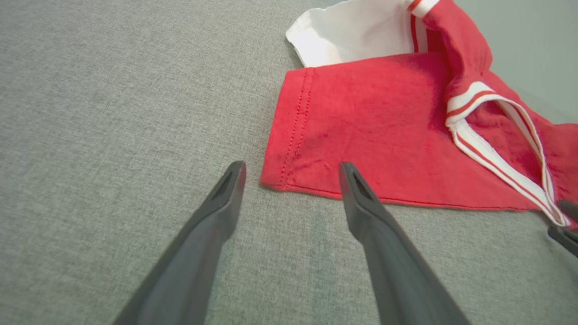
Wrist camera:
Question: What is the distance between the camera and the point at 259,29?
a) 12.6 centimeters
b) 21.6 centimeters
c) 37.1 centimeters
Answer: b) 21.6 centimeters

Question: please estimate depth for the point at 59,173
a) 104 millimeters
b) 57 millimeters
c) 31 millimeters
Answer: a) 104 millimeters

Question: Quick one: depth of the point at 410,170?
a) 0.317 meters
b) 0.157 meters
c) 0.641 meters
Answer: b) 0.157 meters

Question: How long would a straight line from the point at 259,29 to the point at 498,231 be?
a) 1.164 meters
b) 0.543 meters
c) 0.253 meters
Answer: c) 0.253 meters

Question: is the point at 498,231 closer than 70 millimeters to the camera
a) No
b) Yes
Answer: a) No

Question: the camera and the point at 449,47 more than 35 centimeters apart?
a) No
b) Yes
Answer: a) No

